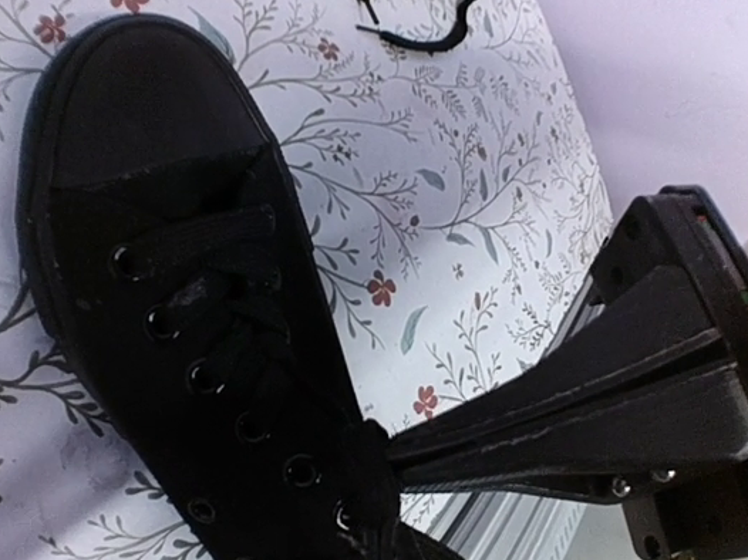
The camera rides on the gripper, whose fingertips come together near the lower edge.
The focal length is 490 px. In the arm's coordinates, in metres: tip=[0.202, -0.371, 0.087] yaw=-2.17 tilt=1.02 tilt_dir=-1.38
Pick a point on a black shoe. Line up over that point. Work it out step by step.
Black shoe: pixel (169, 265)
Where the gripper would land: (302, 521)
Error right in the picture: about -0.034 m
Error up in the picture: about 0.060 m
Picture right, in the arm's axes = (cos(yaw), sin(yaw)) = (cos(-2.17), sin(-2.17)) = (-0.564, -0.826)
Picture up, in the arm's axes = (-sin(yaw), cos(yaw)) = (0.826, -0.564)
Move = error right * picture right + error up * picture up = -0.034 * (-0.564, -0.826) + 0.060 * (0.826, -0.564) = (0.069, -0.006) m
New position = tip + move = (0.202, -0.371) + (0.069, -0.006) = (0.271, -0.377) m
Distance to move = sqrt(0.069^2 + (-0.006)^2) = 0.069 m
Lined up already (within 0.02 m)? 0.069 >= 0.02, so no
